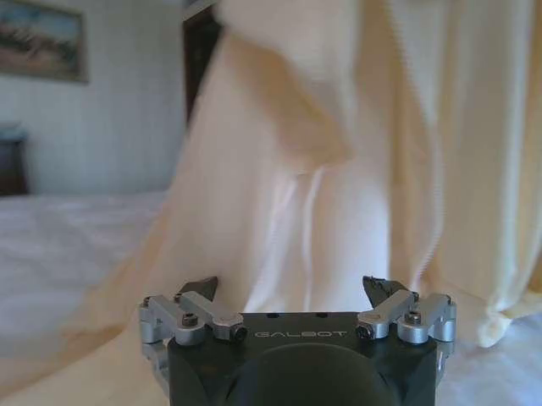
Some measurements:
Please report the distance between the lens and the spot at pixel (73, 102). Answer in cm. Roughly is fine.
241cm
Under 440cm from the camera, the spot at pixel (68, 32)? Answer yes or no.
Yes
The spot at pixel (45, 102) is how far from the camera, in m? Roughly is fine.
2.31m
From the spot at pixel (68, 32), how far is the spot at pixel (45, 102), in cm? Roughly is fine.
54cm
